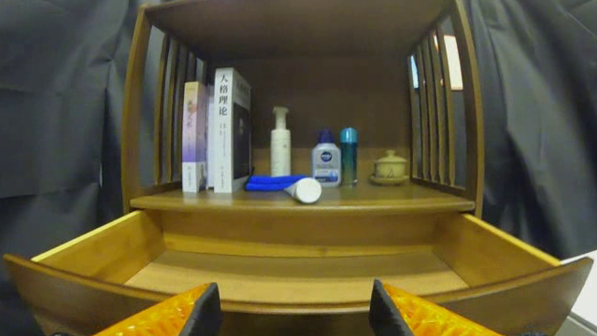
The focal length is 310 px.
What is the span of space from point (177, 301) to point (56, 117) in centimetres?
99.4

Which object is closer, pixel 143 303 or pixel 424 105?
pixel 143 303

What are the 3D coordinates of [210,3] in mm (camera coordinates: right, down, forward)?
(-153, -328, 444)

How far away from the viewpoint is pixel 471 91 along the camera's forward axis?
1.284 feet

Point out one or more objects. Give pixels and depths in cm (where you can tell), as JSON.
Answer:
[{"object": "books", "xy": [217, 133], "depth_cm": 55.5}, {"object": "drawer", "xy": [293, 268], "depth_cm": 44.5}, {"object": "blue tube", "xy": [282, 184]}, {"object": "small lidded pot", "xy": [390, 168], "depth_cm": 63.9}]

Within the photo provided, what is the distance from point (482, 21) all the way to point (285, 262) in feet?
5.890

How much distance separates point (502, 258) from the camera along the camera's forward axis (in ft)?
0.896

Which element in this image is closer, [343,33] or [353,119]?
[343,33]

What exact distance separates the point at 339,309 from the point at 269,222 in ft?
1.138

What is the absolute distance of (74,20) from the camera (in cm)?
79.6

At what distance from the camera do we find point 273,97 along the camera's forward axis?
761mm

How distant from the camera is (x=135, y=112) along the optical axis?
44.6 centimetres

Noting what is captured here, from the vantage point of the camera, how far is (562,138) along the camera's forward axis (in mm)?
826

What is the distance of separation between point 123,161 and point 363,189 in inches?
17.15

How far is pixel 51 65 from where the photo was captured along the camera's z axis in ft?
2.367

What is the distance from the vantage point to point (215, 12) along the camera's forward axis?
0.481 metres

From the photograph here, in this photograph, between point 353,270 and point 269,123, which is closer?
point 353,270

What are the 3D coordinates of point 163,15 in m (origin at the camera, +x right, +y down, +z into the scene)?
(-0.250, -0.325, 0.462)
